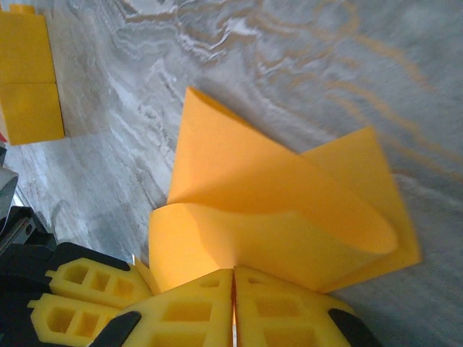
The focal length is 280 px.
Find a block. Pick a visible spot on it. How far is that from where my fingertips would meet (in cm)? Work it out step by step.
Where the fingertips would meet: pixel (235, 280), depth ≈ 9.3 cm
Block: pixel (30, 106), depth ≈ 17.8 cm
Ahead = object depth - fingertip depth = 17.8 - 9.3 = 8.5 cm
Right of the fingertips ≈ -13.0 cm
Down from the fingertips ≈ -7.8 cm
Total distance = √(ahead² + right² + down²) = √(8.5² + (-13.0)² + (-7.8)²) = 17.4 cm
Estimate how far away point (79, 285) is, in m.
0.14
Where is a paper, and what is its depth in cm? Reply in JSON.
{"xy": [257, 205], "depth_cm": 7.9}
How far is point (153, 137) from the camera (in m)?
0.11
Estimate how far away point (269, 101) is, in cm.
6.9
